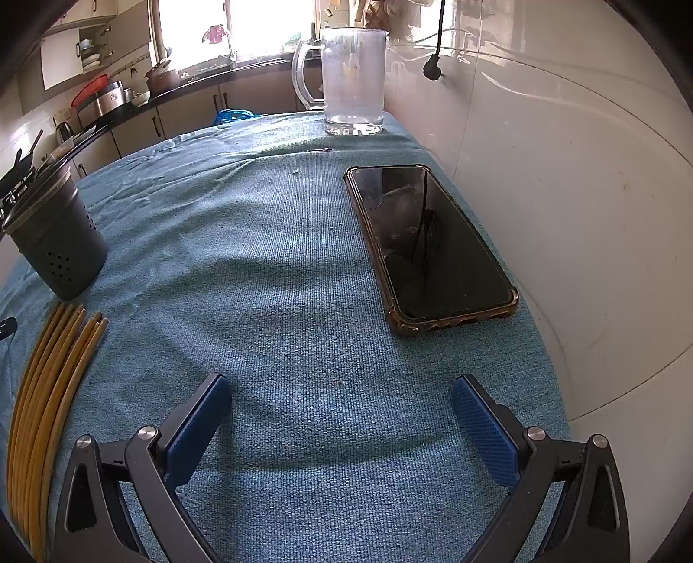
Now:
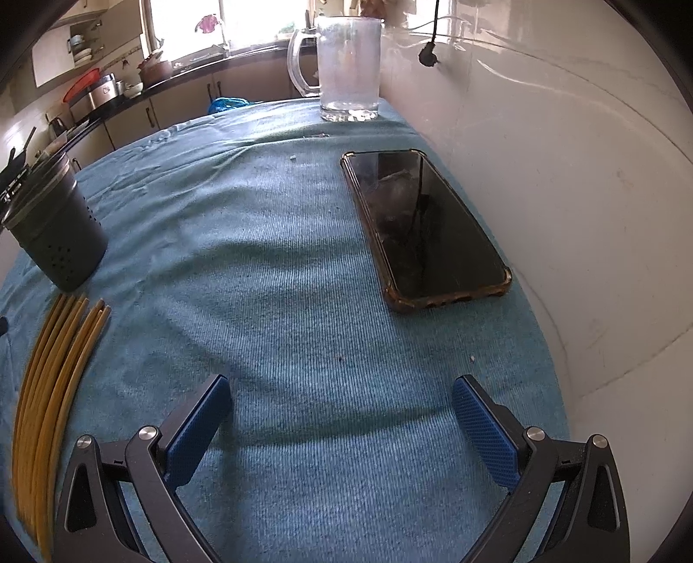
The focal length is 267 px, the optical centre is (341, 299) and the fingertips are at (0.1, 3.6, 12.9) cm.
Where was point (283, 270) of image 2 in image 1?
[283, 289]
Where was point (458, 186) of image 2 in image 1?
[463, 201]
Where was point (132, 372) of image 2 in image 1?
[128, 387]
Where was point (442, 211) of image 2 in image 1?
[447, 227]
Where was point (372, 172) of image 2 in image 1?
[376, 186]
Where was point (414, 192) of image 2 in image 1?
[418, 207]
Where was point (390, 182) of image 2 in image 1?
[395, 197]
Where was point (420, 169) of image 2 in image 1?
[424, 184]
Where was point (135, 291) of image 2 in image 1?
[133, 304]
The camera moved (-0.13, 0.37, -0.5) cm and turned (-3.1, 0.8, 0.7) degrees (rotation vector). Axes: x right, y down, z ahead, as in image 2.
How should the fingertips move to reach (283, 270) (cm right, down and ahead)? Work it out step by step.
Match in image 1: (283, 289)
Lens distortion: small
With the camera's turn undone = (283, 289) rotated by (3.1, -0.8, -0.7) degrees = (279, 275)
Parallax in y = 275 − 270 = 5 px, too small to triangulate
Estimated depth ≈ 14.9 cm
Right of the camera = (x − centre x) × depth / focal length = (283 − 341) × 14.9 / 267 = -3.2 cm
Down from the camera = (y − centre y) × depth / focal length = (270 − 299) × 14.9 / 267 = -1.6 cm
Offset = (right, down, depth) − fingertips = (-3.2, -1.6, 14.9) − (0.1, 3.6, 12.9) = (-3.3, -5.2, 2.0) cm
Between the fingers? no
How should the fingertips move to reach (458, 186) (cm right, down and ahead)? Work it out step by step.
Match in image 1: (463, 201)
Lens distortion: too large to triangulate
Estimated depth ≈ 18.9 cm
Right of the camera ≈ 9.6 cm
Down from the camera ≈ -9.3 cm
Offset = (right, down, depth) − fingertips = (9.6, -9.3, 18.9) − (0.1, 3.6, 12.9) = (9.5, -12.9, 6.0) cm
Between the fingers? no
